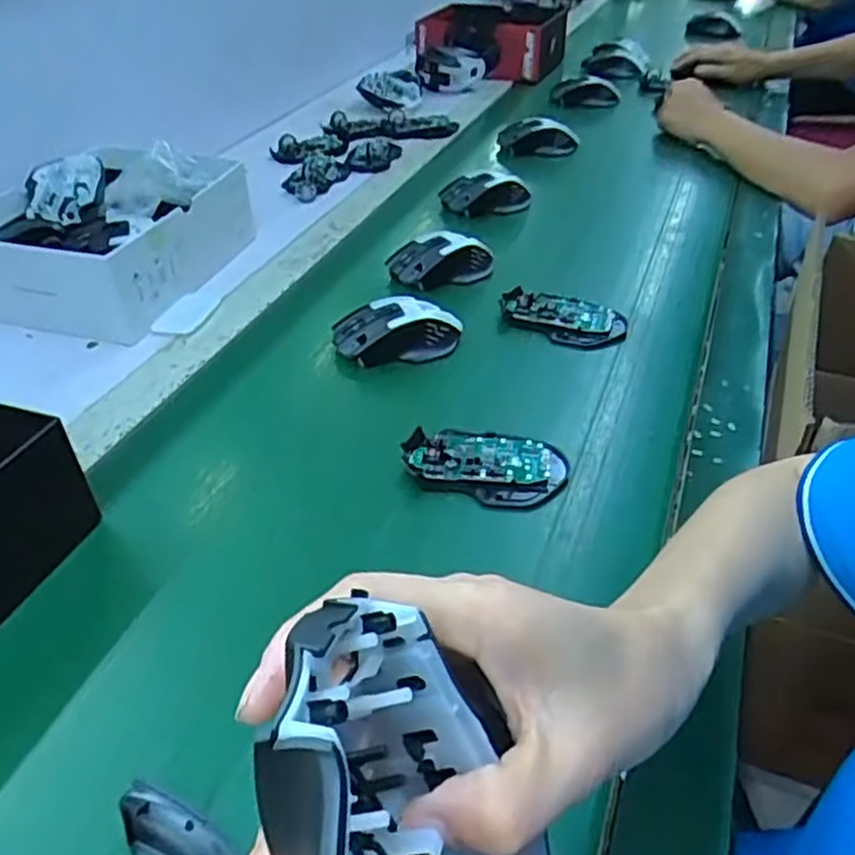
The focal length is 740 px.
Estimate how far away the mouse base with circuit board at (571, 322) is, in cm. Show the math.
Endpoints: (500, 307), (627, 334)
Physical size ≈ 11.5 cm
Size in the image = √((627 - 500)² + (334 - 307)²) = 130 px
Distance = focal length × physical size / size in the image = 740 × 11.5 / 130 = 65.5 cm
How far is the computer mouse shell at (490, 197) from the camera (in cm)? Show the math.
Endpoints: (438, 197), (529, 189)
Physical size ≈ 10.4 cm
Size in the image = √((529 - 438)² + (197 - 189)²) = 91 px
Distance = focal length × physical size / size in the image = 740 × 10.4 / 91 = 84.6 cm
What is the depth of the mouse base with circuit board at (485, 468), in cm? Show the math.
Endpoints: (401, 457), (568, 482)
Physical size ≈ 11.8 cm
Size in the image = √((568 - 401)² + (482 - 457)²) = 169 px
Distance = focal length × physical size / size in the image = 740 × 11.8 / 169 = 51.7 cm
